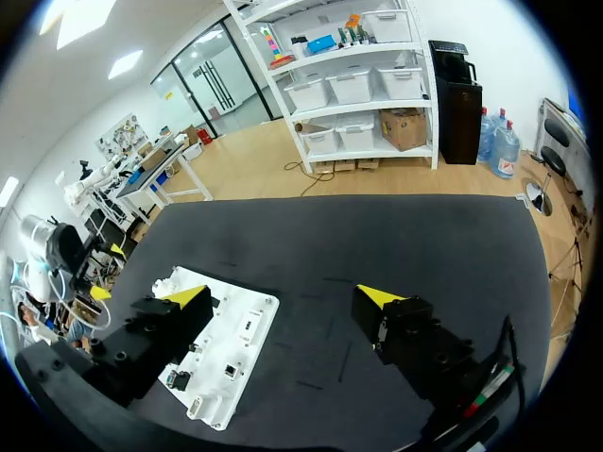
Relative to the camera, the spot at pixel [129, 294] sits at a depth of 0.42 meters.
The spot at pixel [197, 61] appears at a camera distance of 2.19 meters.
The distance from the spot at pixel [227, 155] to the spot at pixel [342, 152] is 1.94 meters.
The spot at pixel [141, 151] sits 2.35 meters from the camera.
